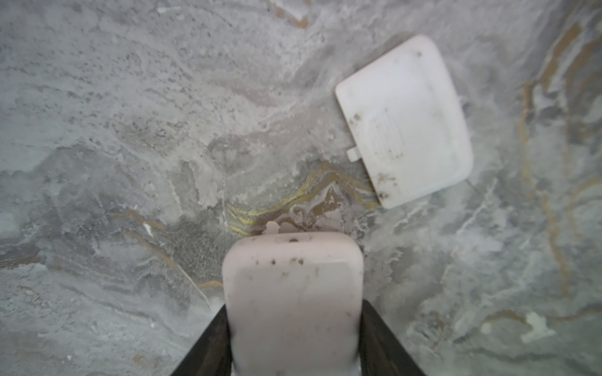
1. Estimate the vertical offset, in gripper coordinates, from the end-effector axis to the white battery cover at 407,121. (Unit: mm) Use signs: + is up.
76
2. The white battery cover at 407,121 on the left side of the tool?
no
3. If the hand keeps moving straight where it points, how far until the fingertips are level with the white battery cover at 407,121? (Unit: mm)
15
